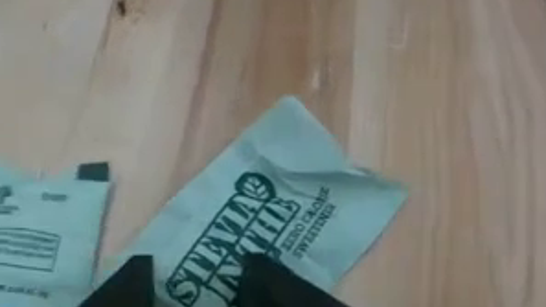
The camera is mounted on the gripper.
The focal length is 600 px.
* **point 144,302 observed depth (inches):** 3.2
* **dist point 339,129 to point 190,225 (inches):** 1.2
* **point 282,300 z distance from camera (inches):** 3.4
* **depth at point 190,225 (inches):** 3.7
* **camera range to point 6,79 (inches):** 4.2
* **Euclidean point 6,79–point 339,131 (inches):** 2.4
